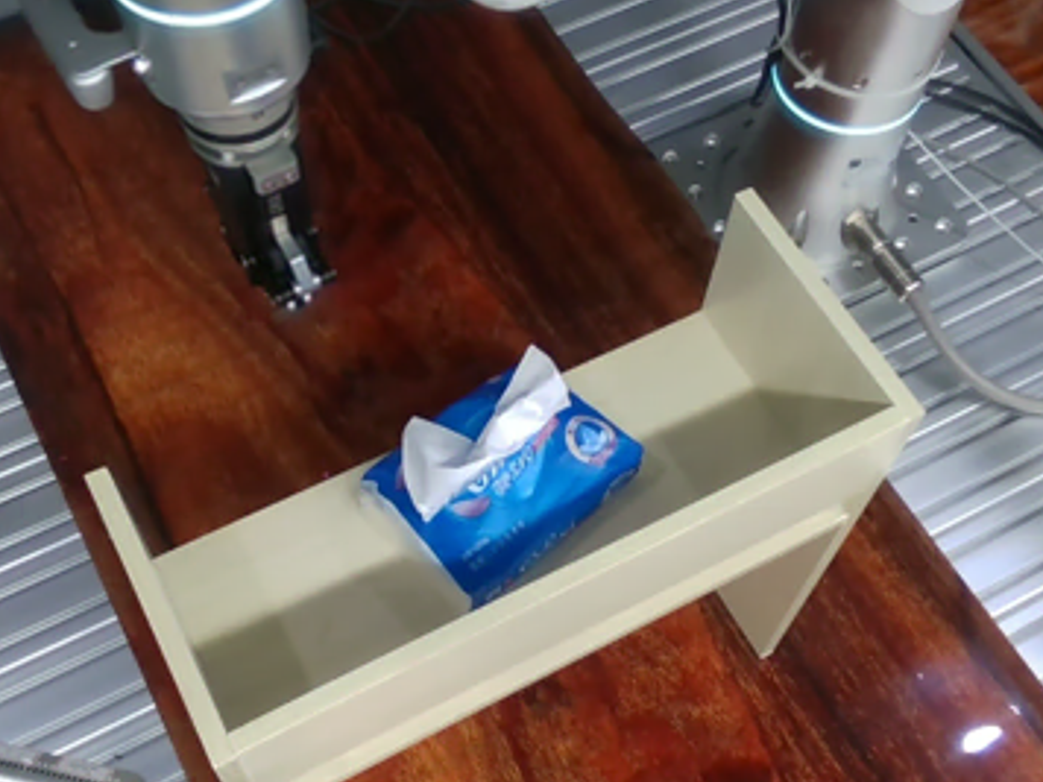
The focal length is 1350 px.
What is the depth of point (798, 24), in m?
1.034
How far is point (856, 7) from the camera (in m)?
0.974
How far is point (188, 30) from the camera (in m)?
0.694
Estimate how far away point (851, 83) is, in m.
1.031
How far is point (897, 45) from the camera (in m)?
0.993
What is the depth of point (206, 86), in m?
0.718
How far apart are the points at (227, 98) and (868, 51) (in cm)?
51.1
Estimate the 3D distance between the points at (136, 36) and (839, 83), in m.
0.561
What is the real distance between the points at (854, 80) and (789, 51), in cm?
6.1
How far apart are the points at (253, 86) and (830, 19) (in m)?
0.480
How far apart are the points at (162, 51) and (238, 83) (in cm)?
4.2
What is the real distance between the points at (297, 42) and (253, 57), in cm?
3.3
